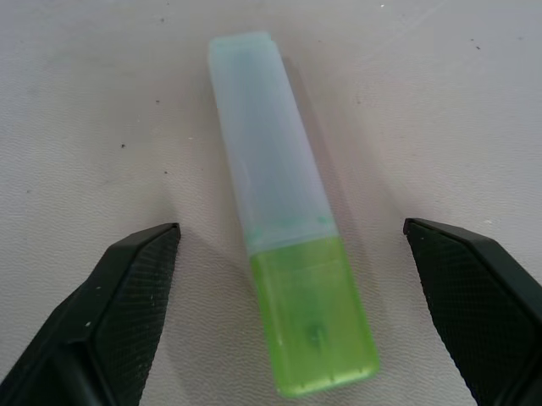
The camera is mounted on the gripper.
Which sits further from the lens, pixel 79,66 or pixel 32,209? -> pixel 79,66
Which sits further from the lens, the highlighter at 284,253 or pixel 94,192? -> pixel 94,192
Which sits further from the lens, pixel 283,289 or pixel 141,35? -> pixel 141,35
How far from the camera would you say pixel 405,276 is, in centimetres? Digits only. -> 9.9
